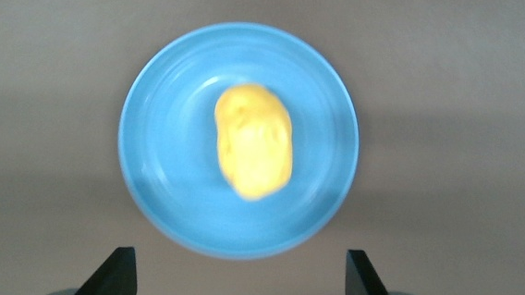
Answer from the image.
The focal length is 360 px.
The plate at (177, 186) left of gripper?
Yes.

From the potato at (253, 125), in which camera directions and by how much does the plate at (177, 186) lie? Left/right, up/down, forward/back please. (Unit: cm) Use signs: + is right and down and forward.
[-6.9, 5.4, 4.7]

